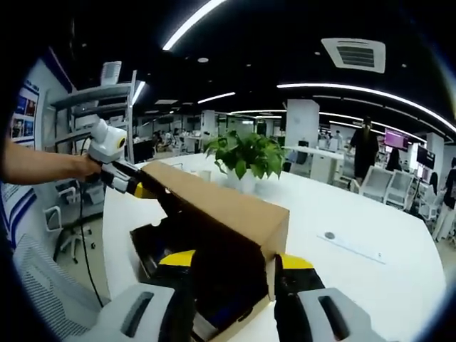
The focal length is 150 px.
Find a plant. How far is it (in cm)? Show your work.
Pixel: (258, 153)
Opposite edges: (204, 150), (282, 161)
Apparent span = √((282 - 204)² + (161 - 150)²) = 79 px
Real span ≈ 36.1 cm
Distance = focal length · real span / apparent span = 150 · 36.1 / 79 = 68.5 cm
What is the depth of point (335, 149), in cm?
442.8
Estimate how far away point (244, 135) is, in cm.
57.6
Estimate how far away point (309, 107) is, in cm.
467.7
